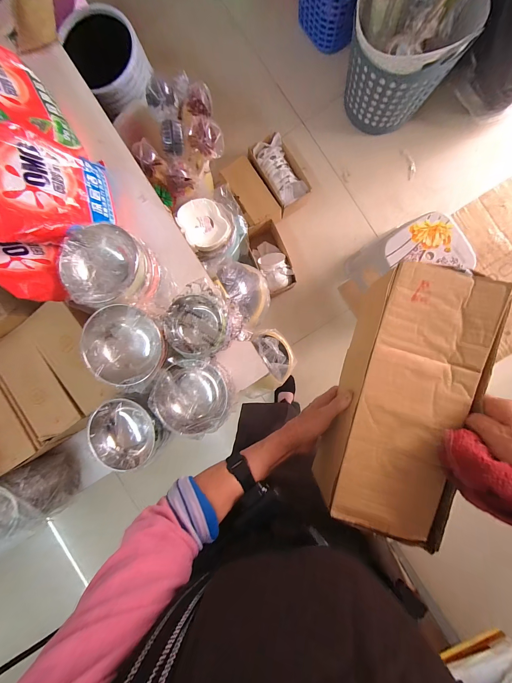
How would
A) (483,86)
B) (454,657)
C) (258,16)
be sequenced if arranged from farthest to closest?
(258,16) → (483,86) → (454,657)

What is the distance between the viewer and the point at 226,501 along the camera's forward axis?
348mm

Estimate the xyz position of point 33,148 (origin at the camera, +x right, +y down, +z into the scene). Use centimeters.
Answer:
(-46.1, -39.8, 53.4)

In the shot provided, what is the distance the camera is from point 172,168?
2.489 feet

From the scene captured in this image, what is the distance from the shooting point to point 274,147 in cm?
104.5

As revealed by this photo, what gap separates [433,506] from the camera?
0.314 meters

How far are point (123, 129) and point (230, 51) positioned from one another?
693mm

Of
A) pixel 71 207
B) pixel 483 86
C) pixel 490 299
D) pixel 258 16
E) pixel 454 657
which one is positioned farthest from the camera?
pixel 258 16

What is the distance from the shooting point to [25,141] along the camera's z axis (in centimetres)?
52.4

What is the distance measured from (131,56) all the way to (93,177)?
0.526m

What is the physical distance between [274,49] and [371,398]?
5.095 ft

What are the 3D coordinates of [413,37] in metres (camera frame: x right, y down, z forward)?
(0.471, -0.908, 0.770)

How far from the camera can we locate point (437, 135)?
1.095 m

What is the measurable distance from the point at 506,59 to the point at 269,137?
0.803 meters

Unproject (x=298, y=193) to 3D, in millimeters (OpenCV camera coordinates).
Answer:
(174, -607, 1058)

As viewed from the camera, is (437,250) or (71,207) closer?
(71,207)

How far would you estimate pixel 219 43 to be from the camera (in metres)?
1.096

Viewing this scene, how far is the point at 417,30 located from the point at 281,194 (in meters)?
0.563

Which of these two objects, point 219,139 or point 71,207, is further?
point 219,139

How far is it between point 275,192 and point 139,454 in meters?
1.052

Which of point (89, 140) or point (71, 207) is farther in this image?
point (89, 140)

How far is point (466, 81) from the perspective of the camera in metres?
0.983

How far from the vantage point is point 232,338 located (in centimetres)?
59.9
